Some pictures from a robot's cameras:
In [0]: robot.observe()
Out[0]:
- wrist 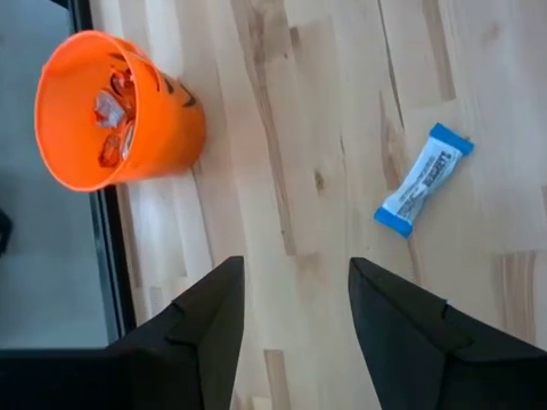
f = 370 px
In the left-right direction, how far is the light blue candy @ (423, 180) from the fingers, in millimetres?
Right 120 mm.
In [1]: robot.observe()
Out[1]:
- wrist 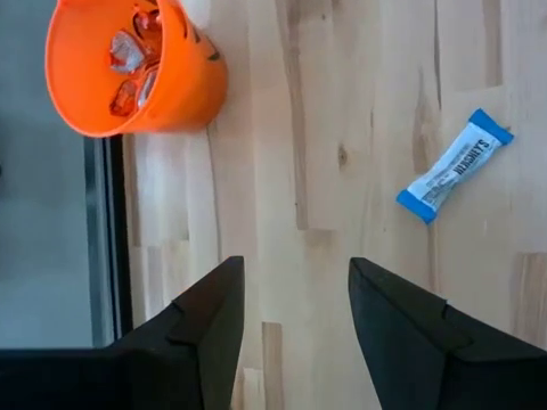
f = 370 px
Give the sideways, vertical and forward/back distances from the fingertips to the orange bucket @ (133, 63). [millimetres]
Left 135 mm, up 66 mm, forward 277 mm.
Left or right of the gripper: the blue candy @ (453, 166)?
Right.
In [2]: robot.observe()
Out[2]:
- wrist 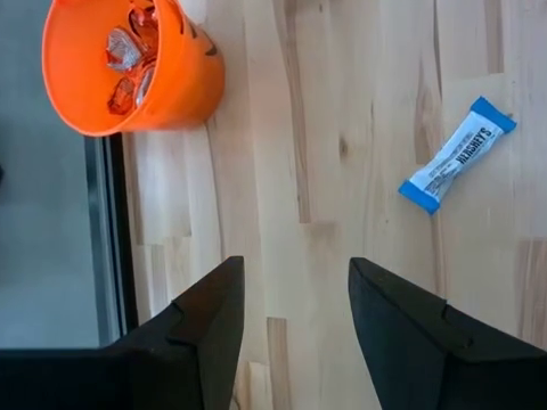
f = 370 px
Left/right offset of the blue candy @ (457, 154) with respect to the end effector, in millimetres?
Right 139 mm.
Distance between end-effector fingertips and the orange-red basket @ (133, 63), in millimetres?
312 mm.
